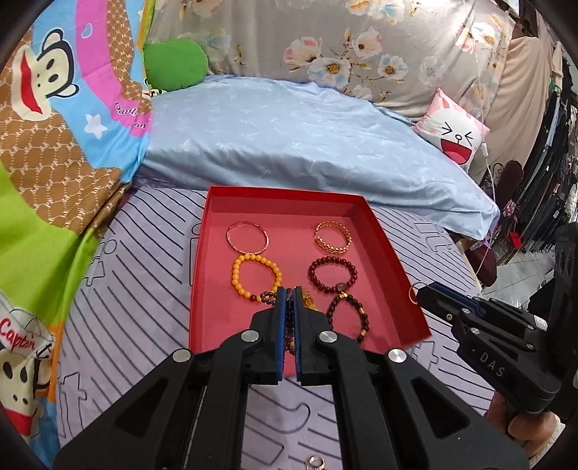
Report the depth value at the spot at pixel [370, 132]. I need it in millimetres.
678

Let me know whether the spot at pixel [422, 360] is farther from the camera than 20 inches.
nope

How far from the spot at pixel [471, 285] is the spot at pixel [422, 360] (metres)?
0.225

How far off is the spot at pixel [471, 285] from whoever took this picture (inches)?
12.6

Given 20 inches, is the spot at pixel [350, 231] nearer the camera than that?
yep

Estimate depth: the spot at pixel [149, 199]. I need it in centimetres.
31.2

